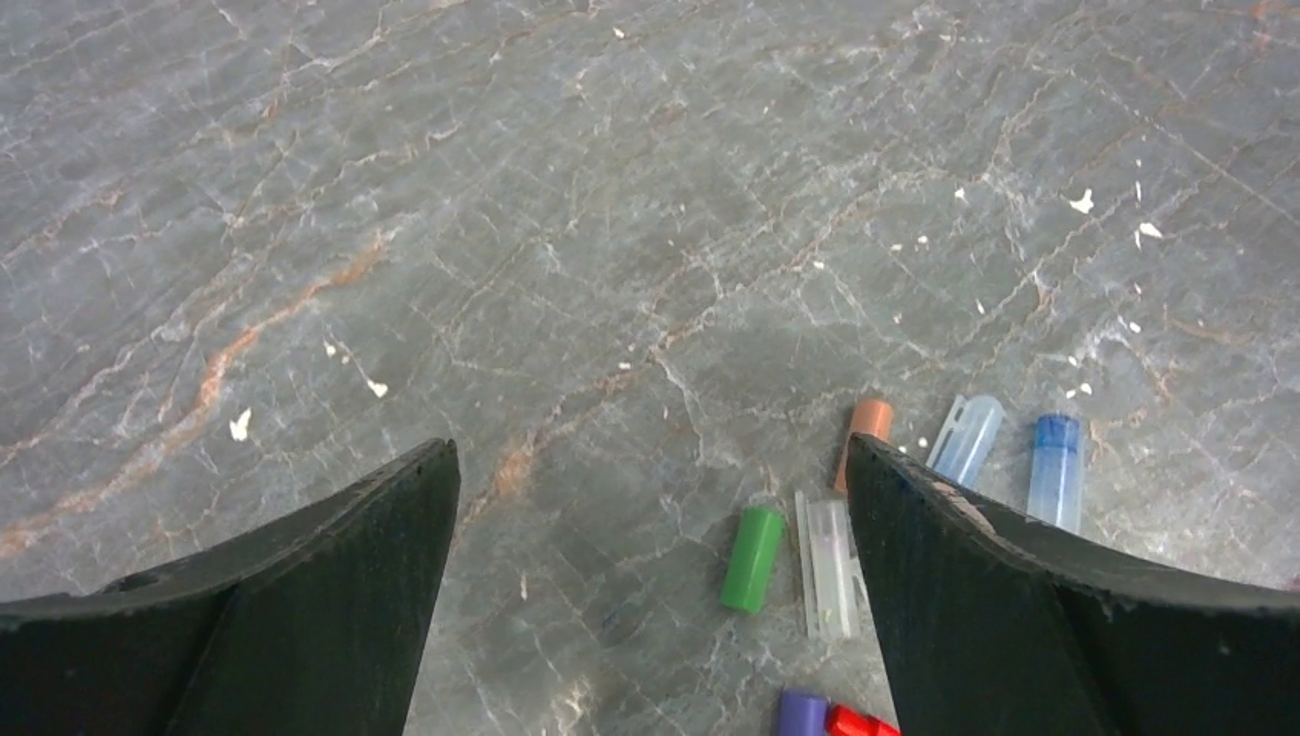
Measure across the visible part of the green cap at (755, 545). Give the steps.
True size ≈ 3.4 cm
Edges: (738, 610), (767, 502)
Size in the image = √((767 - 738)² + (610 - 502)²) = 112 px
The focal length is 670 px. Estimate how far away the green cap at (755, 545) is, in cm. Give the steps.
Depth = focal length · true size / size in the image = 670 · 3.4 / 112 = 20.3 cm
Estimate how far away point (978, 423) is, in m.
0.213
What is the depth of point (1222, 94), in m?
0.265
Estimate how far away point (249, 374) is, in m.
0.231
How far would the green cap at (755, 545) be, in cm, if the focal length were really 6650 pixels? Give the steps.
Depth = focal length · true size / size in the image = 6650 · 3.4 / 112 = 201.9 cm
